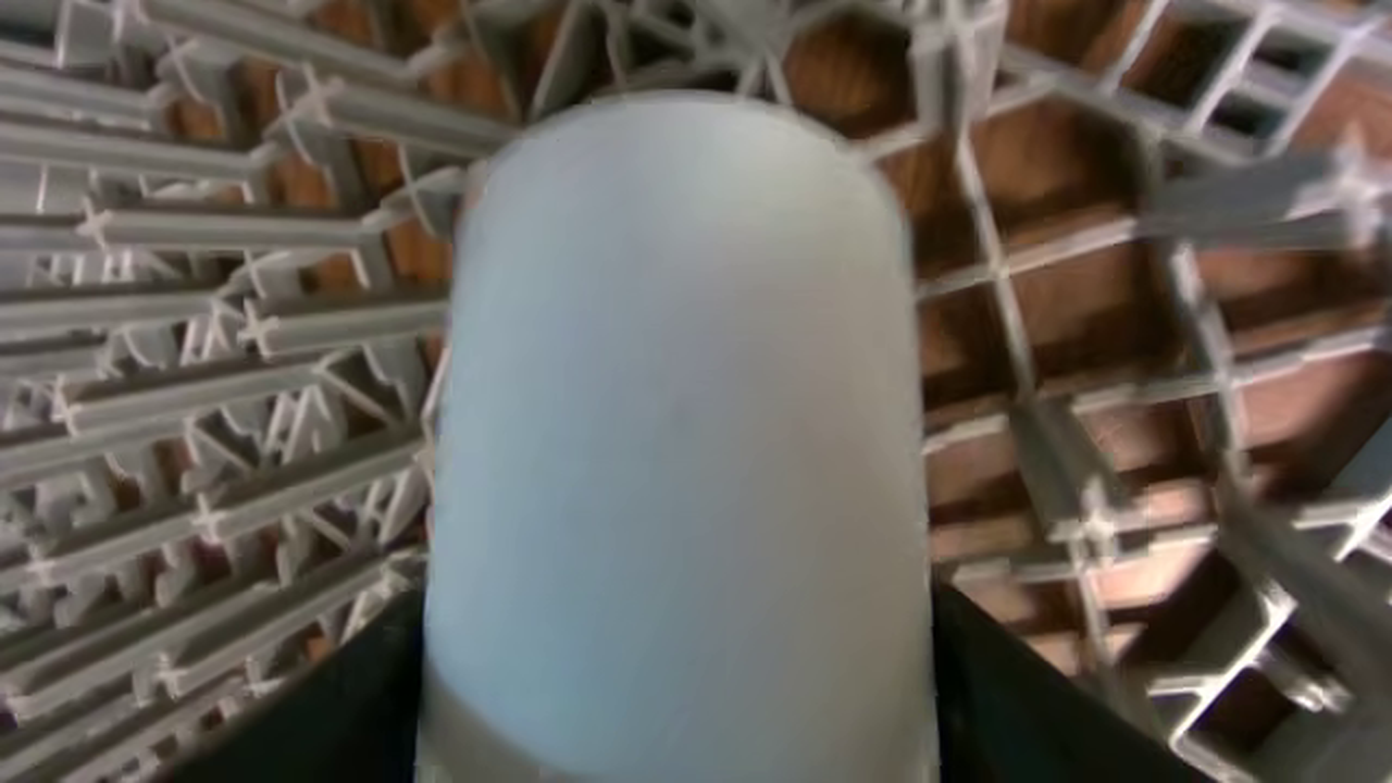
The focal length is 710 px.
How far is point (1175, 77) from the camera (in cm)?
15.7
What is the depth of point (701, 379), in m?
0.078
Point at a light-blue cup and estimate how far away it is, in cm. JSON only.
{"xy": [677, 414], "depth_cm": 7.7}
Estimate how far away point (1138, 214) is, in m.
0.156
